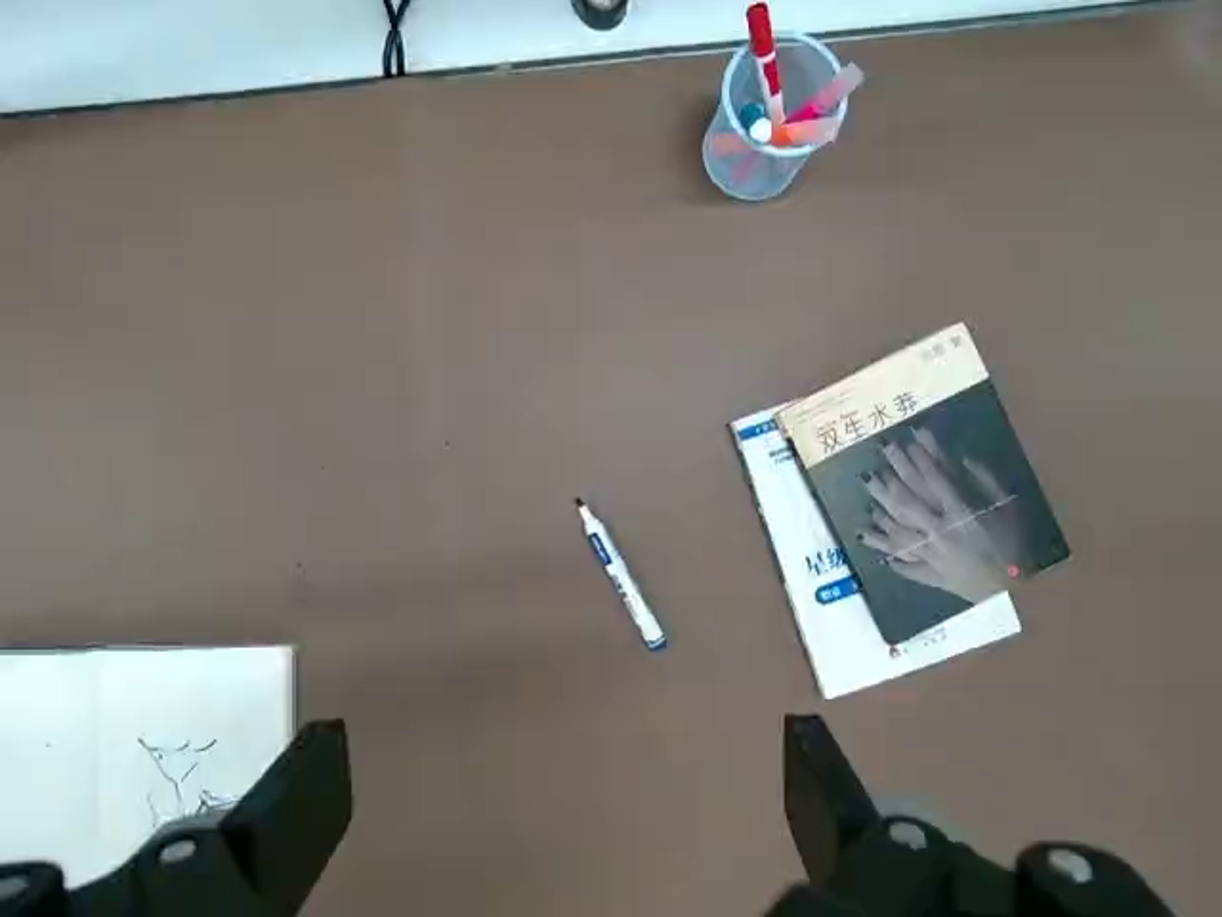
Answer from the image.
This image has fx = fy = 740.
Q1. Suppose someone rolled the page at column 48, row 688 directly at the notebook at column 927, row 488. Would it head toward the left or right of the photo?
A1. right

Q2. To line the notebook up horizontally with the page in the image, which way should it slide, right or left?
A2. left

